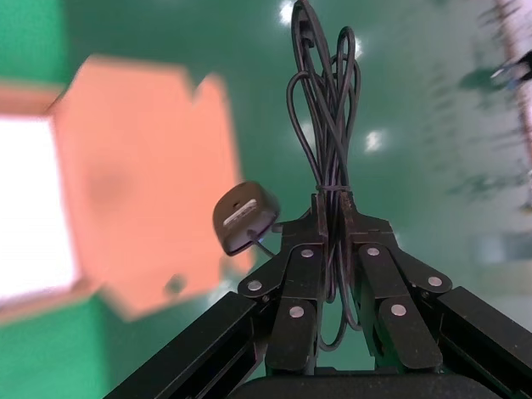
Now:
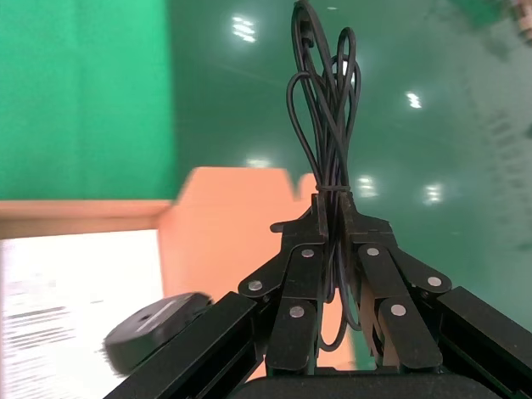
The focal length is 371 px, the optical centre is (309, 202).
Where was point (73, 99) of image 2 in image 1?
out of view
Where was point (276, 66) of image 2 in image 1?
out of view
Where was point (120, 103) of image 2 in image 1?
out of view
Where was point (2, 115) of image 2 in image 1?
out of view
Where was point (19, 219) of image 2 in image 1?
out of view
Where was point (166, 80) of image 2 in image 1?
out of view
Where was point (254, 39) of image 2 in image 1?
out of view
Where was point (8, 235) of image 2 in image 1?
out of view
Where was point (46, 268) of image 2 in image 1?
out of view
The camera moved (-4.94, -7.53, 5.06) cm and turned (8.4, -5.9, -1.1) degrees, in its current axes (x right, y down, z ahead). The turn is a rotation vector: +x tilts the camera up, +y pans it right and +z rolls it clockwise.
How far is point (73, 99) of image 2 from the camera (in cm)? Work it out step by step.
Match in image 1: out of view, so can't triangulate
Estimated depth ≈ 43.8 cm
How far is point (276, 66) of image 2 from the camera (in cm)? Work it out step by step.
Match in image 1: out of view, so can't triangulate
Estimated depth ≈ 70.0 cm
